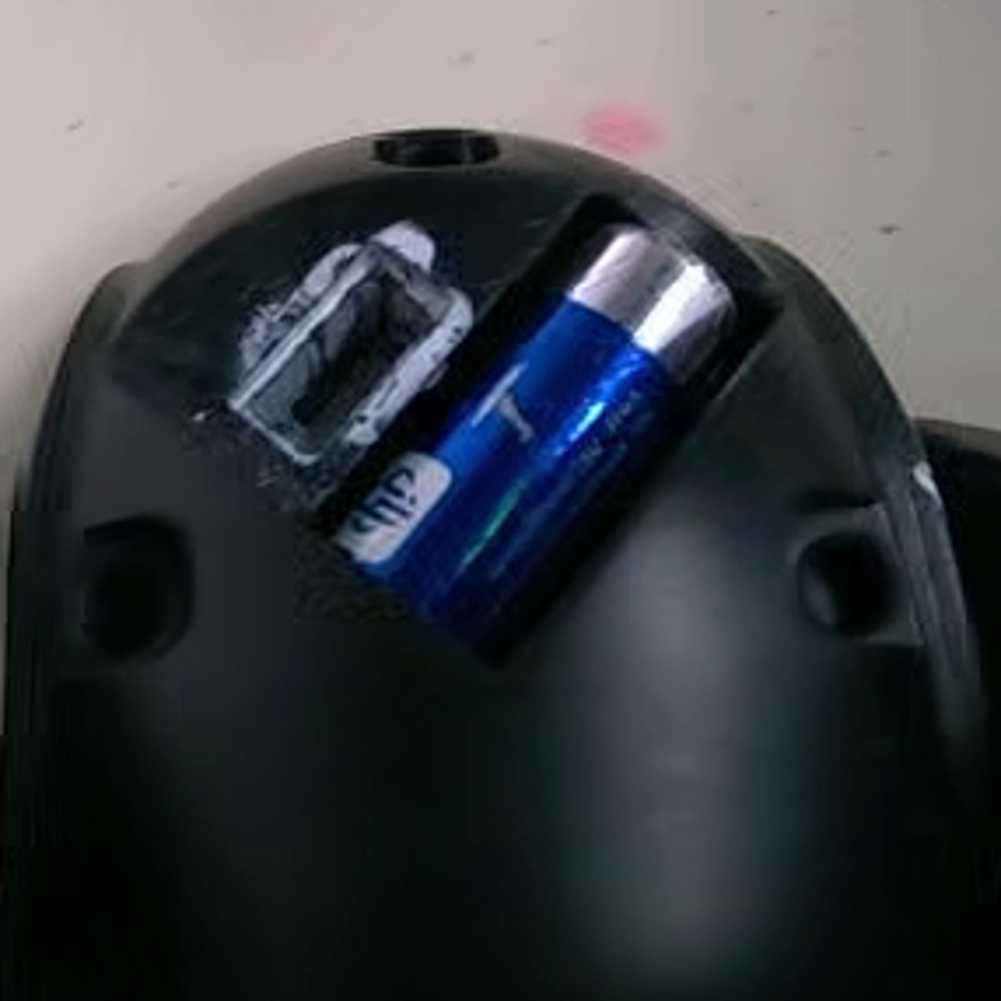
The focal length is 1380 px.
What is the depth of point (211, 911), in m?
0.075
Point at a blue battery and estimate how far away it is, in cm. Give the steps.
Position in the image: (470, 516)
Edges: (489, 381), (619, 482)
Apparent span = √((619 - 489)² + (482 - 381)²) = 165 px
Real span ≈ 1.0 cm
Depth = focal length · real span / apparent span = 1380 · 1.0 / 165 = 8.4 cm
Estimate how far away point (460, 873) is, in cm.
7.5
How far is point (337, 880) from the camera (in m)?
0.075
